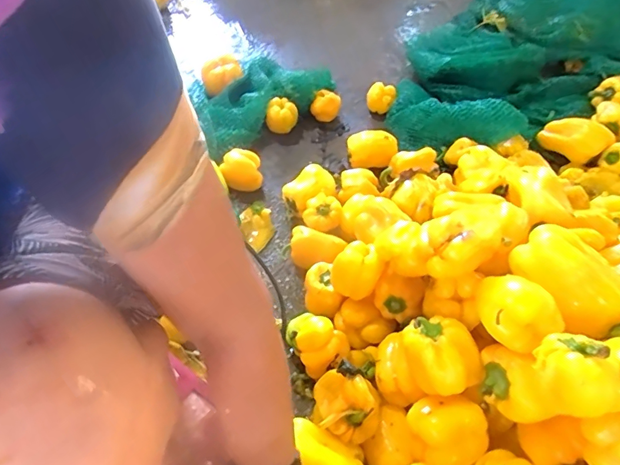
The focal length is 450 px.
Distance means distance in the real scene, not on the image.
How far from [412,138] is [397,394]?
1.810ft

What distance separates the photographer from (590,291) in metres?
0.533

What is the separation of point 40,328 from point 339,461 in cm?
41.1

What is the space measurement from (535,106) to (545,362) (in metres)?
0.786

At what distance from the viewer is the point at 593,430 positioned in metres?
0.426

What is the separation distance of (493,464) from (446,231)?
251 mm

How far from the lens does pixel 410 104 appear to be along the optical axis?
0.986m

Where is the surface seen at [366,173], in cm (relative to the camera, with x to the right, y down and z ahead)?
(9.5, -10.1, 81.8)

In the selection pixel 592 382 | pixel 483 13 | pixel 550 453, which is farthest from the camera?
pixel 483 13

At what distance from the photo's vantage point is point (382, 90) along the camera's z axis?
1020 millimetres

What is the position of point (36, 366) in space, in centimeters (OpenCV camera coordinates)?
(-11.7, 5.8, 17.9)

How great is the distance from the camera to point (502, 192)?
0.701m

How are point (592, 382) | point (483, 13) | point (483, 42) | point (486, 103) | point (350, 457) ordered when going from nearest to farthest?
point (592, 382) → point (350, 457) → point (486, 103) → point (483, 42) → point (483, 13)

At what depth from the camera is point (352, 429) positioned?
0.531 meters

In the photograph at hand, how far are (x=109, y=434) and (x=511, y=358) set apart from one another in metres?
0.417

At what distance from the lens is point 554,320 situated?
0.479 m

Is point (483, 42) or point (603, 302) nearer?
point (603, 302)

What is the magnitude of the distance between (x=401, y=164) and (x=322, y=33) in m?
0.682

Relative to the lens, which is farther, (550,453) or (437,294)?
(437,294)

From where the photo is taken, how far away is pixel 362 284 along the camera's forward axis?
607 mm

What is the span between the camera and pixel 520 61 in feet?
3.612

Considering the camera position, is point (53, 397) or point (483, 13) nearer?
point (53, 397)

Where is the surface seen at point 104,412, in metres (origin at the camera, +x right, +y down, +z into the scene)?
(-0.091, 0.080, 0.188)
